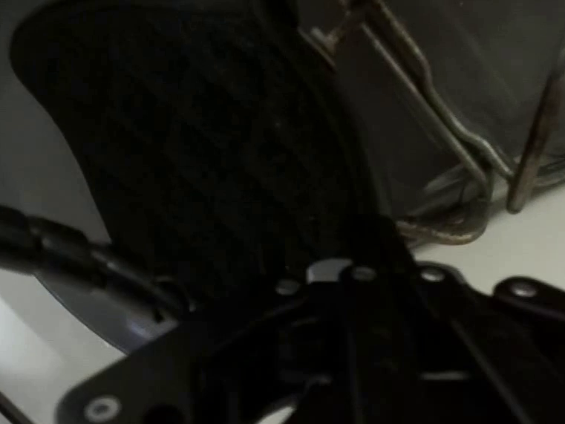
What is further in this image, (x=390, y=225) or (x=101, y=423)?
(x=390, y=225)

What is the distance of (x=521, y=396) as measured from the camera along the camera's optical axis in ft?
0.275

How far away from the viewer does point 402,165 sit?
26.0 centimetres

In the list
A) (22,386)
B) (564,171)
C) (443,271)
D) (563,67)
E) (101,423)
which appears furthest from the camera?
(22,386)

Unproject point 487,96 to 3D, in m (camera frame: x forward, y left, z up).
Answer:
(0.236, -0.088, 0.050)

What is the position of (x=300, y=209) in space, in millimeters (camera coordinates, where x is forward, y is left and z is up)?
(201, -6, 1)

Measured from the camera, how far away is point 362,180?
17.4 cm

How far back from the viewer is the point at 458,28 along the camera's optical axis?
22.6 cm

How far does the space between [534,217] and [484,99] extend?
0.059 meters

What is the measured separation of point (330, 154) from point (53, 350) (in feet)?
0.894

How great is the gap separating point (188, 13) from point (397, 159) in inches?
4.97

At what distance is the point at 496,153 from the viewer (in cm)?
23.7

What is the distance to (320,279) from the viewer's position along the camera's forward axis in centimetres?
13.4

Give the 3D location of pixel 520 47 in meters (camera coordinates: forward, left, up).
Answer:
(0.222, -0.096, 0.067)

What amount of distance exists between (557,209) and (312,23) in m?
0.135

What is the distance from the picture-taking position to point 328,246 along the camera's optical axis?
199mm

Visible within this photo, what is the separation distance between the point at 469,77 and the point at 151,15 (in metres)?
0.135

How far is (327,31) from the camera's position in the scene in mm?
235

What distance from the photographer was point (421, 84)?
0.762 ft

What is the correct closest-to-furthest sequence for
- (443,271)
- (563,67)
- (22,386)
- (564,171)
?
1. (443,271)
2. (563,67)
3. (564,171)
4. (22,386)

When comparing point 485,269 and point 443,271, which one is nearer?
point 443,271

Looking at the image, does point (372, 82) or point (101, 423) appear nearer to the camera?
point (101, 423)

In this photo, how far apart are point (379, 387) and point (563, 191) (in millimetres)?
192
